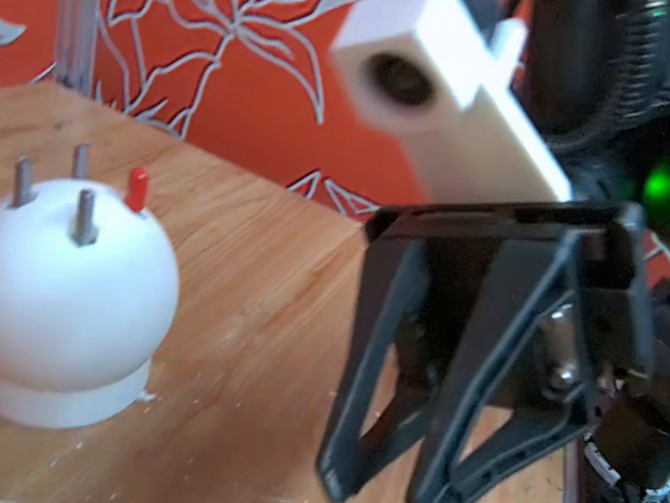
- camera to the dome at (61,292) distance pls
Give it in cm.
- 32.6 centimeters.
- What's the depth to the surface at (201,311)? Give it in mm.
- 499 millimeters.
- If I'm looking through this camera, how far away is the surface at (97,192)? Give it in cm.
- 36.1 centimeters.
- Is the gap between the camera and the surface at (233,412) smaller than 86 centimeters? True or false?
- True.
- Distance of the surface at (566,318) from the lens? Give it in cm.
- 18.6 centimeters.
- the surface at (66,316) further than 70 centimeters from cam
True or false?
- False.
